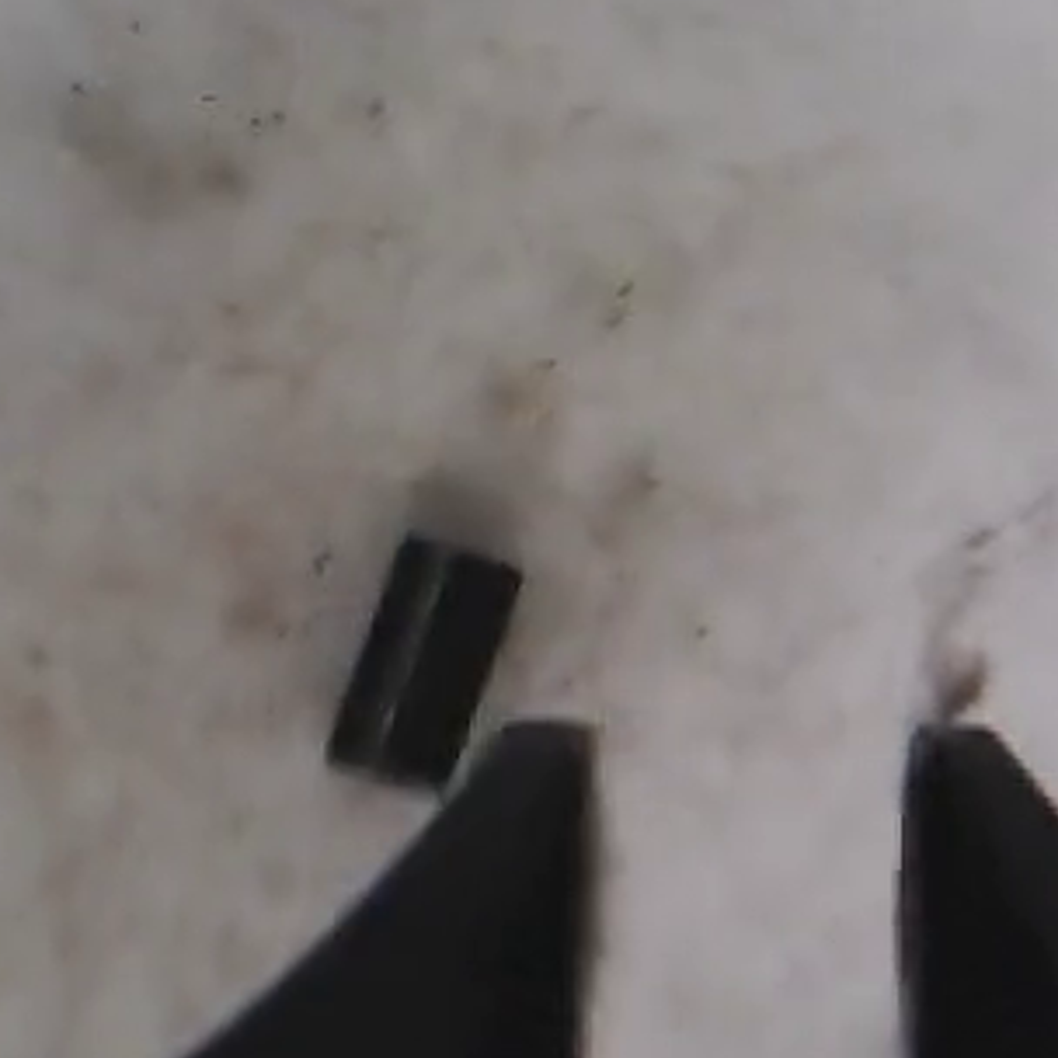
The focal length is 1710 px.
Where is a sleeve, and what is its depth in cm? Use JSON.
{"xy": [426, 659], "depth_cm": 24.5}
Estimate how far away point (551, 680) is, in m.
0.265
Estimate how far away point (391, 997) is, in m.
0.079
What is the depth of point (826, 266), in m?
0.292
